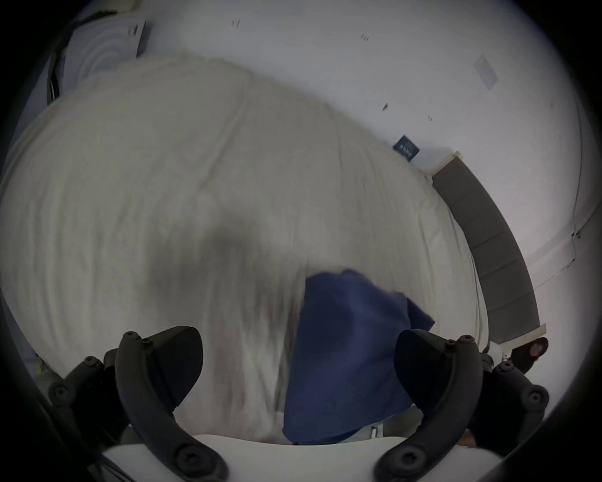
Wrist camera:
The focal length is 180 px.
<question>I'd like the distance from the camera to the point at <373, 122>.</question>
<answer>The depth is 86.3 centimeters.</answer>
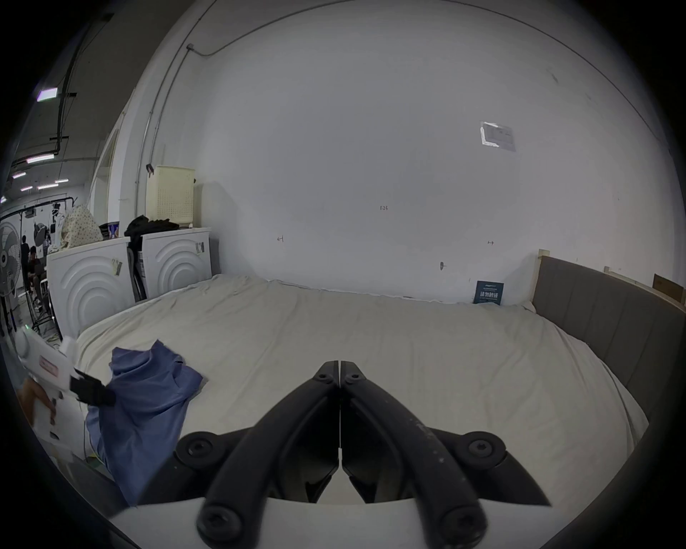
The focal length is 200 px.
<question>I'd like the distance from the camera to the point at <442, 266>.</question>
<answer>The depth is 101.2 centimeters.</answer>
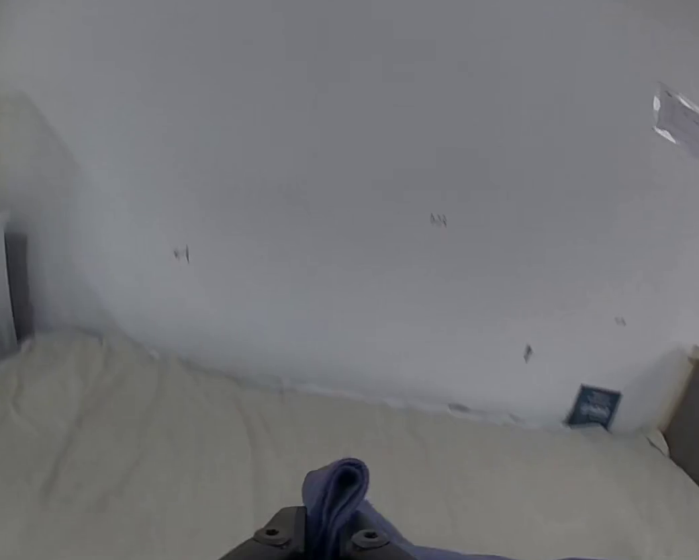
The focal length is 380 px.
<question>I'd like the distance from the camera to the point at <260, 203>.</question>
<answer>The depth is 93.4 centimeters.</answer>
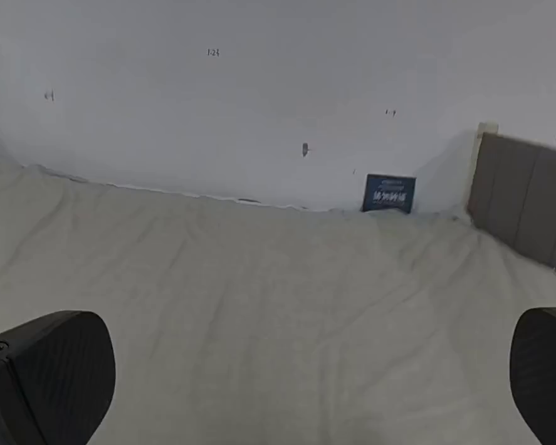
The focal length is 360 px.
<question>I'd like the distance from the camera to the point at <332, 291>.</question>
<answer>The depth is 65.1 centimeters.</answer>
